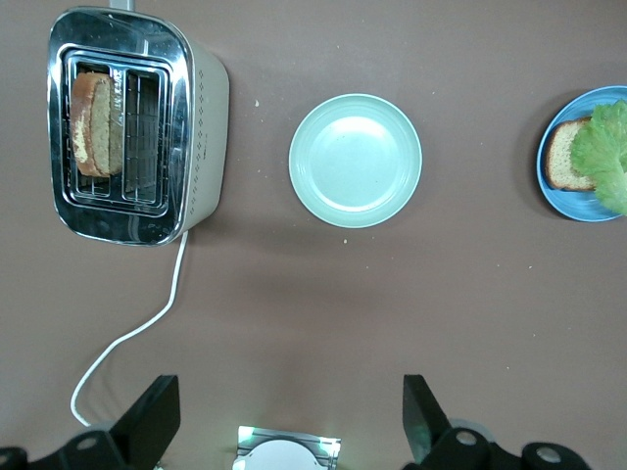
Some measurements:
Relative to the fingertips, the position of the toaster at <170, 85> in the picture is higher.
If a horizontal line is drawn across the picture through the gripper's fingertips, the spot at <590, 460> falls below it.
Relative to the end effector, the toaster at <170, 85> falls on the left.
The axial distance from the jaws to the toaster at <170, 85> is 25.0 centimetres.
